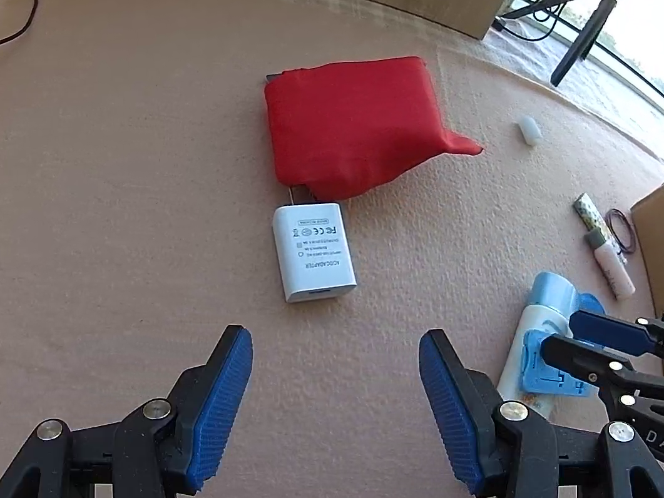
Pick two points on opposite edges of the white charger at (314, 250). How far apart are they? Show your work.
True size ≈ 3.8 cm
Opposite edges: (277, 257), (347, 244)
Size in pixels = √((347 - 277)² + (257 - 244)²) = 71 px
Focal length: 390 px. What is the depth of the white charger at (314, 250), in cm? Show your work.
Distance = focal length × true size / size in pixels = 390 × 3.8 / 71 = 20.9 cm
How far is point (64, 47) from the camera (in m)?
0.24
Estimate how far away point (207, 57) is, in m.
0.27
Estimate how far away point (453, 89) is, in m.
0.34
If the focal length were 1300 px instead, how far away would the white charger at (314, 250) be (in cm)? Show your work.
Distance = focal length × true size / size in pixels = 1300 × 3.8 / 71 = 69.6 cm
